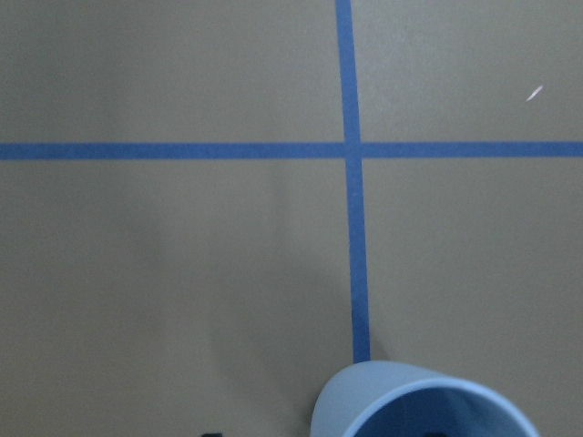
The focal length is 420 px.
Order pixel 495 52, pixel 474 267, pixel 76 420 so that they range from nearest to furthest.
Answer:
pixel 76 420, pixel 474 267, pixel 495 52

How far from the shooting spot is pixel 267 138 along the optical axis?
25.5 centimetres

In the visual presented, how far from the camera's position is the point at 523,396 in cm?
24.4

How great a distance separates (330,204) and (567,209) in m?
0.148

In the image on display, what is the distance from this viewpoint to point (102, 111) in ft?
0.822

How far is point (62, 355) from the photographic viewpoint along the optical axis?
0.754 ft

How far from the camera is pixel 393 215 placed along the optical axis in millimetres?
254

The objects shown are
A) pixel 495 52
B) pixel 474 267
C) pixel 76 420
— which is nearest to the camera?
pixel 76 420

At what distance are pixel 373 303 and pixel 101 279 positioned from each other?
154mm

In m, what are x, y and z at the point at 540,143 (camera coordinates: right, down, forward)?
(0.157, -0.049, 0.267)

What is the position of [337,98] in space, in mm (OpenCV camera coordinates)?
(28, -76, 262)

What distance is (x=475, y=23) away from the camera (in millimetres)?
275

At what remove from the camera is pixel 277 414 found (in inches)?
9.19

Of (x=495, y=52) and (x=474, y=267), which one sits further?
(x=495, y=52)

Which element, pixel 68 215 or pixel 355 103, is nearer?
pixel 68 215

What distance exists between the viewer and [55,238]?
0.239 m

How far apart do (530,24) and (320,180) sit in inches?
6.99

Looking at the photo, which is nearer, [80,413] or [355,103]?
[80,413]

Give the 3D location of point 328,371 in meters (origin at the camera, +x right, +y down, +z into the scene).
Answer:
(0.020, 0.085, 0.238)

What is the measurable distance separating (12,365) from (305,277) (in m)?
0.166

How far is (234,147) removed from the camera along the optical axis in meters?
0.253

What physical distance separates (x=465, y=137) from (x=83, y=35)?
24.3cm
